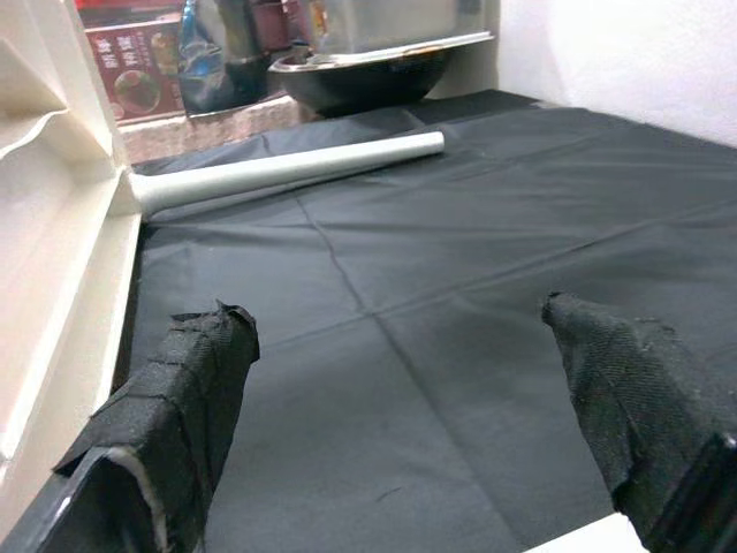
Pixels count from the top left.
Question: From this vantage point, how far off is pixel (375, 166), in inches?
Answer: 25.6

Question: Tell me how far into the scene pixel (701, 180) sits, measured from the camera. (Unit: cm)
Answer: 51.1

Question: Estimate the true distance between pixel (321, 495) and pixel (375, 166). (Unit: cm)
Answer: 49.6

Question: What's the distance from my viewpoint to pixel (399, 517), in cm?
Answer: 21.5

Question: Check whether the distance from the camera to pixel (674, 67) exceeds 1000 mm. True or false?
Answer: false

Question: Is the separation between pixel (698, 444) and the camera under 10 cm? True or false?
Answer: true

